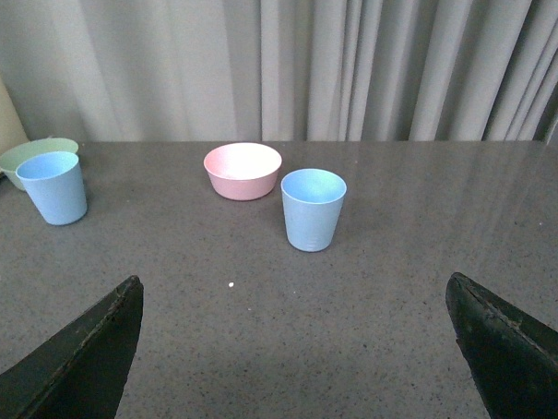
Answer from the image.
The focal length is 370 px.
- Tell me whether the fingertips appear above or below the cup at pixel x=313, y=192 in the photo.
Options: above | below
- below
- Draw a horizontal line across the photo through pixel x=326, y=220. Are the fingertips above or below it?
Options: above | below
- below
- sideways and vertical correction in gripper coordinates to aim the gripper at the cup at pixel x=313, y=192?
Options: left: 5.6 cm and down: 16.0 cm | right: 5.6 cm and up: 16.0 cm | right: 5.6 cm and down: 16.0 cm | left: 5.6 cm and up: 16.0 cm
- right: 5.6 cm and down: 16.0 cm
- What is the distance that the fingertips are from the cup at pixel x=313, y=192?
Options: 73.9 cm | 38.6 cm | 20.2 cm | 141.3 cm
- 38.6 cm
